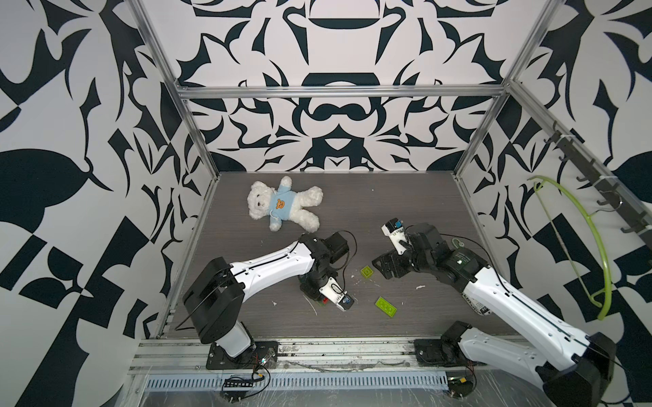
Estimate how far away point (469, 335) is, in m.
0.64
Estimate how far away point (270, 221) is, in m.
1.01
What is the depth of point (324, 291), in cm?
70.9
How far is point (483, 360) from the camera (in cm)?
59.7
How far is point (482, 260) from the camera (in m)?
0.53
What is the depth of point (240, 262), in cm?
48.8
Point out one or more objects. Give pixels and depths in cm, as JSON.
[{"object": "lime square lego brick", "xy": [366, 271], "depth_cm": 90.2}, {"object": "green keychain with charm", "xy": [456, 243], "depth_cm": 99.8}, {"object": "lime long lego brick", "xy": [384, 305], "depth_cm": 84.2}, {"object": "white teddy bear blue shirt", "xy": [279, 204], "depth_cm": 101.0}]
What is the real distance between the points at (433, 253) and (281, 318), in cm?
53.9
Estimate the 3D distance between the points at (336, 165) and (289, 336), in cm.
75.8
